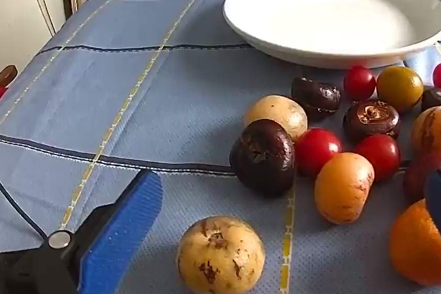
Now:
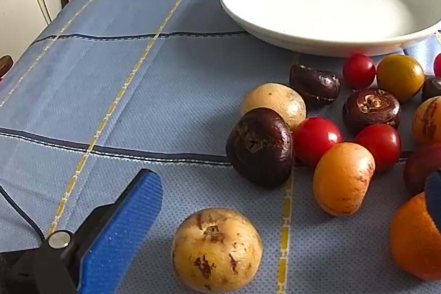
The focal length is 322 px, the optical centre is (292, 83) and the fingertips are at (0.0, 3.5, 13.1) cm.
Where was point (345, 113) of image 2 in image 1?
[345, 124]
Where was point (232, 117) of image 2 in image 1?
[236, 129]
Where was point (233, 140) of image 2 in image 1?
[236, 150]
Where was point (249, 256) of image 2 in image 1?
[252, 262]
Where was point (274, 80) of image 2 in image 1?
[277, 92]
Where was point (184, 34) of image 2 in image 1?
[188, 47]
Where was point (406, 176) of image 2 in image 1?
[405, 184]
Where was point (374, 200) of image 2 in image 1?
[374, 208]
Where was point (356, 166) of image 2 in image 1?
[356, 176]
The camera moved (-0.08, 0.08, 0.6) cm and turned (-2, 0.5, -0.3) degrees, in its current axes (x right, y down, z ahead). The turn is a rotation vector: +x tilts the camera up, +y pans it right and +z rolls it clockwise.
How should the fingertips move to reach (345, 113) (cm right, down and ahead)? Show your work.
Same point in image 1: (345, 124)
Lens distortion: small
Corrected for the turn = (345, 124) rotated by (2, -0.5, 0.3) degrees = (342, 113)
Disparity in x = 342 - 345 = -3 px, too small to triangulate
Estimated depth ≈ 22.2 cm
Right of the camera = (x - centre x) × depth / focal length = (345 - 292) × 22.2 / 322 = 3.7 cm
Down from the camera = (y - centre y) × depth / focal length = (113 - 83) × 22.2 / 322 = 2.1 cm
Offset = (right, down, depth) - fingertips = (3.7, 2.1, 22.2) - (0.0, 3.5, 13.1) = (3.7, -1.4, 9.1) cm
Between the fingers? no
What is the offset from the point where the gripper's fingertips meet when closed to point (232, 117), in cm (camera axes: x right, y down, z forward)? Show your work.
Same point in image 1: (236, 129)
Lens distortion: small
Corrected for the turn = (236, 129) rotated by (2, -0.5, 0.3) degrees = (233, 117)
Disparity in x = 233 - 232 = 1 px, too small to triangulate
Estimated depth ≈ 24.0 cm
Right of the camera = (x - centre x) × depth / focal length = (232 - 292) × 24.0 / 322 = -4.5 cm
Down from the camera = (y - centre y) × depth / focal length = (117 - 83) × 24.0 / 322 = 2.5 cm
Offset = (right, down, depth) - fingertips = (-4.5, 2.5, 24.0) - (0.0, 3.5, 13.1) = (-4.5, -1.0, 10.9) cm
Between the fingers? no
